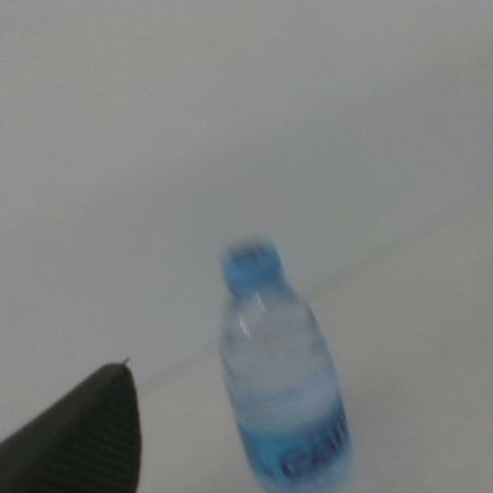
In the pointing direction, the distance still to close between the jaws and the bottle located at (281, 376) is 18.9 centimeters.
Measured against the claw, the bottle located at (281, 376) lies left.
